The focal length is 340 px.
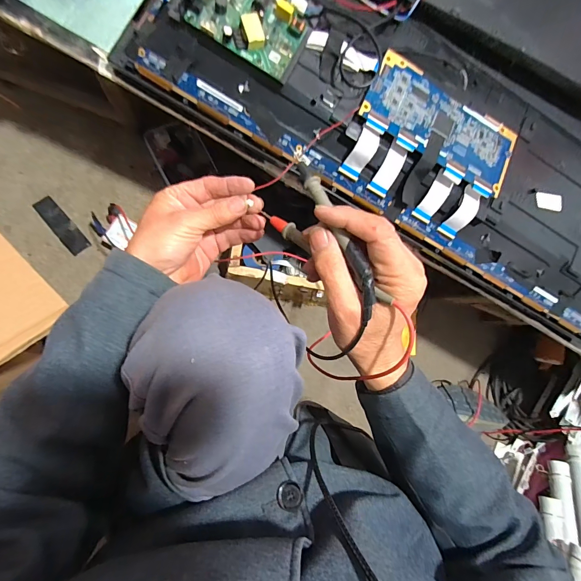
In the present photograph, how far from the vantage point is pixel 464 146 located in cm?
40.8

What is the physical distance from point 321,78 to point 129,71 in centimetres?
21.5

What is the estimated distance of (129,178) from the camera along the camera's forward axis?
0.64 meters

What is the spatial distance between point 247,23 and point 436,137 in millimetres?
243

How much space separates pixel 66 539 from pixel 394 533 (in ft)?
0.83

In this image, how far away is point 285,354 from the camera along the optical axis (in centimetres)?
21.1

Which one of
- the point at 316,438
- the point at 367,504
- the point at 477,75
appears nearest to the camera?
the point at 367,504

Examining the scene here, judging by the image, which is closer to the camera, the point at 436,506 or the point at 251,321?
the point at 251,321

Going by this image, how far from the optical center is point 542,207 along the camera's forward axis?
0.44m

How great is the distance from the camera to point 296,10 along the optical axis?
0.37 meters

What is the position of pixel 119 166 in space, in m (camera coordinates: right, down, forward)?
(-0.318, -0.230, 0.631)

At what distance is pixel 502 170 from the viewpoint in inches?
16.43

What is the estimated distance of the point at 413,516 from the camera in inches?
11.96

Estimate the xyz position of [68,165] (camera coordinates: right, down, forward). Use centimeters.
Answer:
(-40.5, -22.8, 61.9)

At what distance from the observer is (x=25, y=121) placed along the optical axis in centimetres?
61.9

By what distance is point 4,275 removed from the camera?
1.224 feet

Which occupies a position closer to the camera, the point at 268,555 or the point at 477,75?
the point at 268,555

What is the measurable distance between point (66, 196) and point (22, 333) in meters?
0.35

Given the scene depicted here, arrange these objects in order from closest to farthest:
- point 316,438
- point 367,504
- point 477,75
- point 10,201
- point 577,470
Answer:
point 367,504 → point 316,438 → point 477,75 → point 10,201 → point 577,470

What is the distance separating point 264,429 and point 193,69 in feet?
1.23

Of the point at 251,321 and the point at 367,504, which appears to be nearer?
the point at 251,321

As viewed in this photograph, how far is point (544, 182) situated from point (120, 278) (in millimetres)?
521

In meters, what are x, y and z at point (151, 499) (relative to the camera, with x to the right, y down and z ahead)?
(-0.127, 0.191, 0.311)
